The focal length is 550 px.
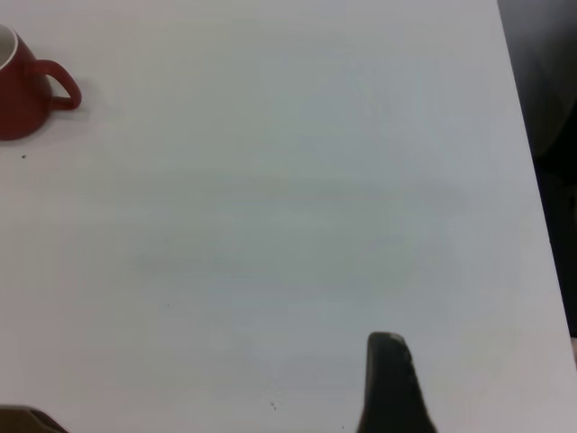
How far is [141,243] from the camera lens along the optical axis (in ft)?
1.676

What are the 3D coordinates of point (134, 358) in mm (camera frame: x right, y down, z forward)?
(-124, 115, 460)

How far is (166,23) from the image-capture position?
647mm

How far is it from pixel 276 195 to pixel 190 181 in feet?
0.283

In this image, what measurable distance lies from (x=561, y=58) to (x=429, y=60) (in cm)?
54.0

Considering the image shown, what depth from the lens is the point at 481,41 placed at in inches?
25.05

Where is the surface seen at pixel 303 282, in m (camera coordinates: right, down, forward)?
(0.018, 0.056, 0.493)

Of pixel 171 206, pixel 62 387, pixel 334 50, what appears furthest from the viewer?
pixel 334 50

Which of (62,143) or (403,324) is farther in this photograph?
(62,143)

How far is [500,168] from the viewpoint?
1.814ft

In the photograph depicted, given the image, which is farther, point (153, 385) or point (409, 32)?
point (409, 32)

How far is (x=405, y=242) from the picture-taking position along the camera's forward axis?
51.3 cm

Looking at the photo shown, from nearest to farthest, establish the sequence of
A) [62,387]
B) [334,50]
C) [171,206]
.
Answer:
[62,387], [171,206], [334,50]

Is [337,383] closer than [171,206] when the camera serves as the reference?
Yes

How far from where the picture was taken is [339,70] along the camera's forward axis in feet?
2.014

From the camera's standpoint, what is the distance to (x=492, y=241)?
1.687 feet

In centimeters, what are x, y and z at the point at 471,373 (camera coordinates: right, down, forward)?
(15.5, 12.5, 45.6)

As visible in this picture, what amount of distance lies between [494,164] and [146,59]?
0.392 metres

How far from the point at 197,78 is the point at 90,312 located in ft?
0.918

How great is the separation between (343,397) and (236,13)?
1.489ft

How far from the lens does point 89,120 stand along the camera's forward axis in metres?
0.578

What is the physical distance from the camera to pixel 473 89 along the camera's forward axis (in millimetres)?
602

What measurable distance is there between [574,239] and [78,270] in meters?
0.698
